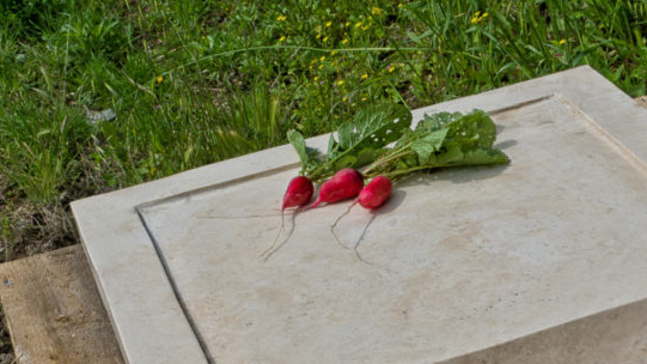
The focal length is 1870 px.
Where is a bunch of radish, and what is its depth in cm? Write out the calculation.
Pixel: (382, 156)
Endpoints: (282, 195), (493, 122)
Apparent size = sqrt((493 - 282)^2 + (195 - 122)^2) = 223 px
Actual size ≈ 16.8 cm
Distance from the camera = focal length * actual size / apparent size = 1870 * 16.8 / 223 = 140.9 cm
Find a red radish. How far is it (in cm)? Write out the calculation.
Pixel: (292, 201)
Endpoints: (266, 258), (305, 176)
Apparent size = sqrt((305 - 266)^2 + (258 - 176)^2) = 91 px
Actual size ≈ 6.7 cm
Distance from the camera = focal length * actual size / apparent size = 1870 * 6.7 / 91 = 137.7 cm
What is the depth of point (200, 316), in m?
1.260
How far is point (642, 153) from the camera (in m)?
1.391
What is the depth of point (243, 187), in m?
1.420
